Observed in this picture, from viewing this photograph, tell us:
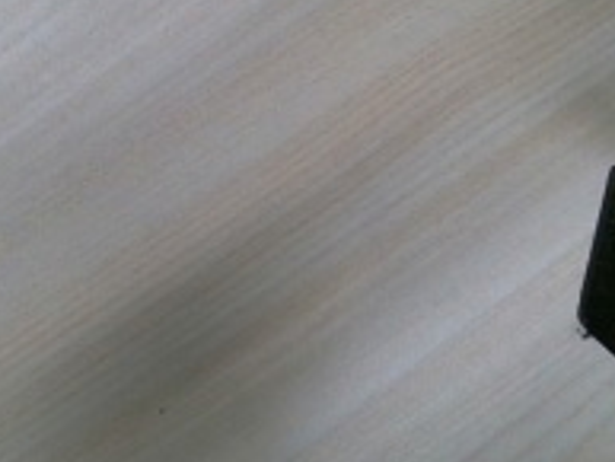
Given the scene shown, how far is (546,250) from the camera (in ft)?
0.561

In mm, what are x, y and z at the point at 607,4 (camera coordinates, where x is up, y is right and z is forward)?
(56, 73, 181)

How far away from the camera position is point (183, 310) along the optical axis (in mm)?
153

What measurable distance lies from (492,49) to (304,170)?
0.183 feet

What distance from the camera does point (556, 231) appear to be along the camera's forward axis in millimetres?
172

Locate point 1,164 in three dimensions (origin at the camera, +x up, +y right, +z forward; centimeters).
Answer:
(1.5, -6.9, 14.8)

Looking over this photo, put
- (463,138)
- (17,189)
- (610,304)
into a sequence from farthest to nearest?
(463,138), (17,189), (610,304)

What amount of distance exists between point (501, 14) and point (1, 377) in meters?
0.145

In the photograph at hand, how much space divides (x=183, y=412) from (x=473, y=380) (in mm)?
65

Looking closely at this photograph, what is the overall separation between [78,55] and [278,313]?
7.6 centimetres

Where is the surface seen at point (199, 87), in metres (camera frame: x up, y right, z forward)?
(0.034, -0.026, 0.159)

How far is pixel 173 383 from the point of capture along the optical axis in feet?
0.495

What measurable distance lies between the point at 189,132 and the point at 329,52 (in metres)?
0.039

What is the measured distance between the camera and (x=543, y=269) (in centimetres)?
17.0

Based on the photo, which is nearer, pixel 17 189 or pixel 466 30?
pixel 17 189

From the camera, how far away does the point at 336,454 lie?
0.513ft

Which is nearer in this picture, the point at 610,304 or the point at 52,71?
the point at 610,304

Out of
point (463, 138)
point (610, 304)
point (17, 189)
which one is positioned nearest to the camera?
point (610, 304)

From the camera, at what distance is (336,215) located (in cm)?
16.2

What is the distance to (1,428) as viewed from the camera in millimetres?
142

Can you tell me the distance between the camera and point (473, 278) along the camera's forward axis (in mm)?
167

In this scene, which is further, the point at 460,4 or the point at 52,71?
the point at 460,4
